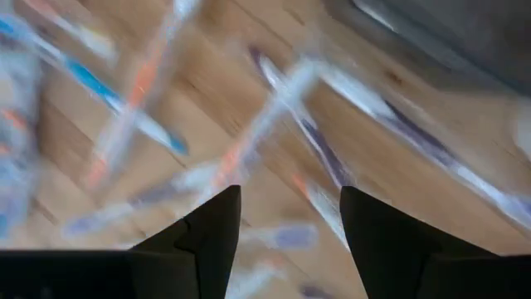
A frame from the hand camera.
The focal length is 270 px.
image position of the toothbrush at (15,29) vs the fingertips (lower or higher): higher
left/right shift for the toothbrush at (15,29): 20.9cm to the left
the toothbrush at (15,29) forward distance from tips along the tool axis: 13.6cm
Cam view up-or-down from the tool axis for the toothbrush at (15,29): up
